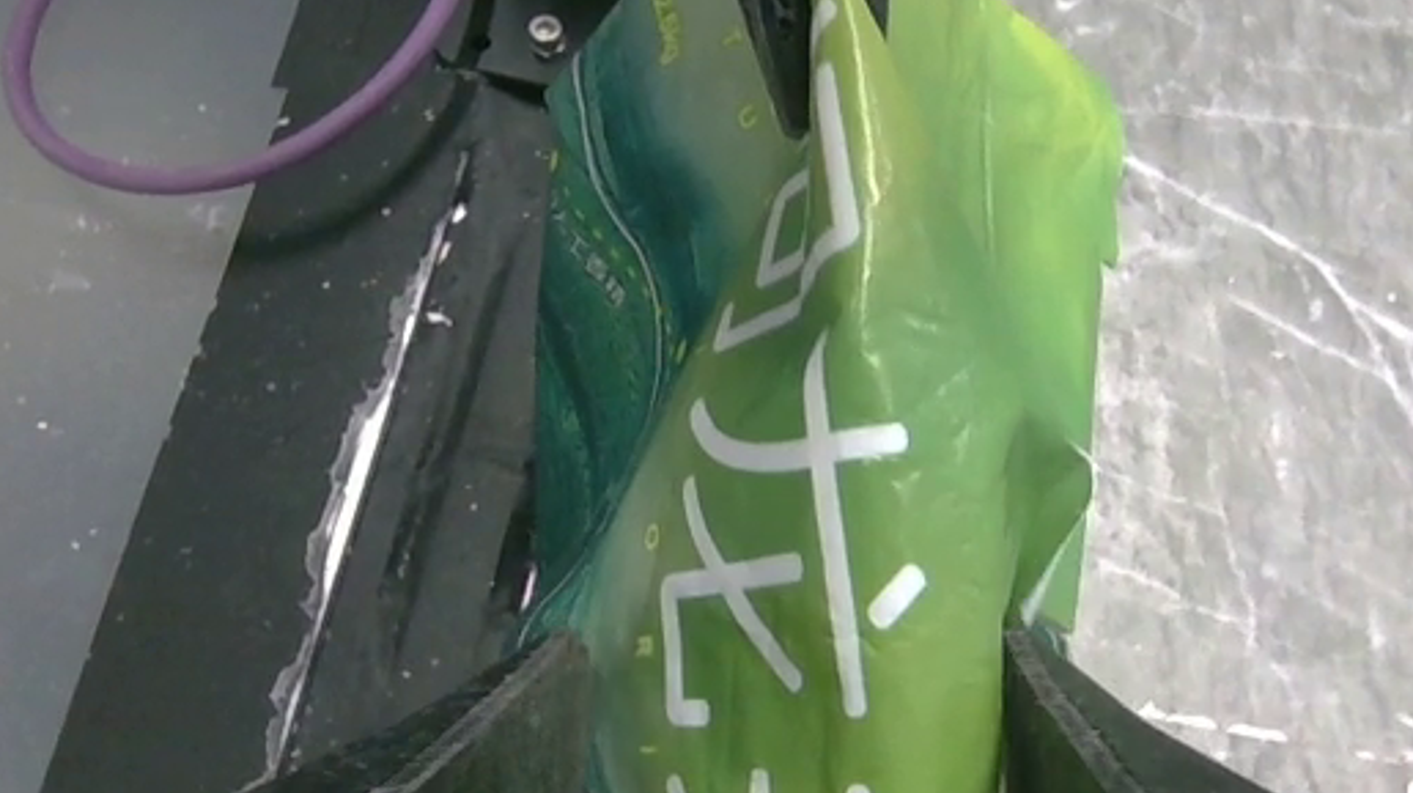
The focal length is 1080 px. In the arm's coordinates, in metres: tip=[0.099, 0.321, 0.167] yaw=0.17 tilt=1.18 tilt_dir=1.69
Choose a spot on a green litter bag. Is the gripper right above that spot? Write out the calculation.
Green litter bag: at (818, 347)
Where the gripper would land: (786, 660)
Offset right in the picture ≈ 0.000 m
Offset up in the picture ≈ 0.027 m
Picture right, in the arm's axes = (cos(yaw), sin(yaw)) = (cos(0.17), sin(0.17)) = (0.986, 0.169)
Picture up, in the arm's axes = (-sin(yaw), cos(yaw)) = (-0.169, 0.986)
Move = offset right × picture right + offset up × picture up = 0.000 × (0.986, 0.169) + 0.027 × (-0.169, 0.986) = (-0.005, 0.027) m
New position = tip + move = (0.099, 0.321) + (-0.005, 0.027) = (0.094, 0.348) m
Length of the move = √((-0.005)² + 0.027²) = 0.027 m
Lined up (within 0.02 m)? 0.027 ≥ 0.02, so no
